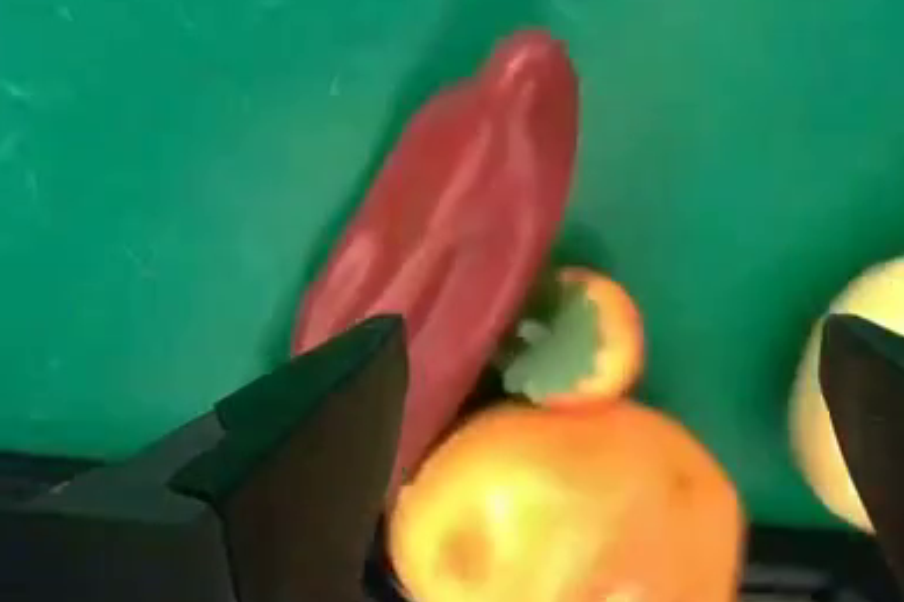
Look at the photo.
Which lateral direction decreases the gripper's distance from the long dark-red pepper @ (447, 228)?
left
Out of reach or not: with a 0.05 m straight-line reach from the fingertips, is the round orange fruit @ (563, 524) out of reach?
Yep
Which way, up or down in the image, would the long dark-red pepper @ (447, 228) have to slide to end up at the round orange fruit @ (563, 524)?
down
